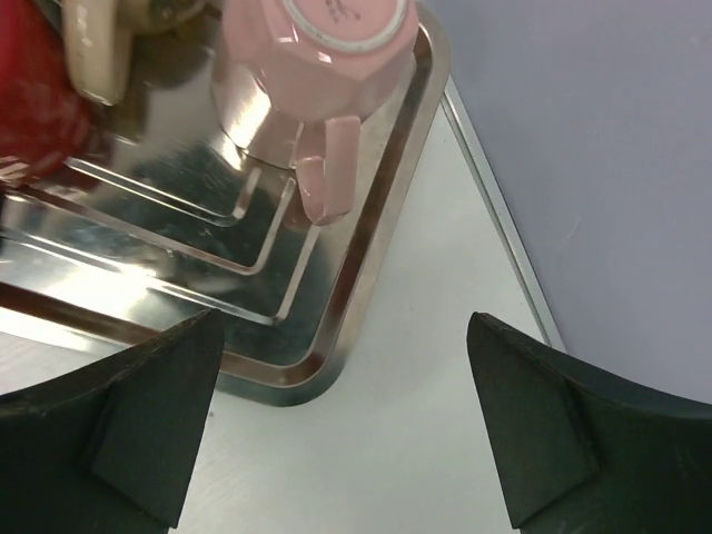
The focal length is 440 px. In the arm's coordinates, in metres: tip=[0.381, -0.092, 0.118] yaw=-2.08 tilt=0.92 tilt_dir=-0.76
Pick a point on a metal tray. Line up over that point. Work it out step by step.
Metal tray: pixel (159, 227)
Spot straight below the gripper: (285, 299)
Offset right in the picture ≈ -0.068 m
Offset up in the picture ≈ 0.040 m
Picture right, in the arm's axes = (cos(yaw), sin(yaw)) = (cos(-2.08), sin(-2.08)) = (-0.487, -0.873)
Picture up, in the arm's axes = (-sin(yaw), cos(yaw)) = (0.873, -0.487)
Move = offset right × picture right + offset up × picture up = -0.068 × (-0.487, -0.873) + 0.040 × (0.873, -0.487) = (0.068, 0.040) m
New position = tip + move = (0.381, -0.092) + (0.068, 0.040) = (0.449, -0.052) m
Length of the move = √(0.068² + 0.040²) = 0.079 m
Already lined up (within 0.02 m)? 0.079 ≥ 0.02, so no
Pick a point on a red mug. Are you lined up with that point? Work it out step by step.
Red mug: pixel (46, 116)
Spot straight below the gripper: (285, 299)
Offset right in the picture ≈ -0.107 m
Offset up in the picture ≈ 0.080 m
Picture right, in the arm's axes = (cos(yaw), sin(yaw)) = (cos(-2.08), sin(-2.08)) = (-0.487, -0.873)
Picture up, in the arm's axes = (-sin(yaw), cos(yaw)) = (0.873, -0.487)
Move = offset right × picture right + offset up × picture up = -0.107 × (-0.487, -0.873) + 0.080 × (0.873, -0.487) = (0.122, 0.054) m
New position = tip + move = (0.381, -0.092) + (0.122, 0.054) = (0.503, -0.038) m
Length of the move = √(0.122² + 0.054²) = 0.133 m
Lined up (within 0.02 m)? 0.133 ≥ 0.02, so no
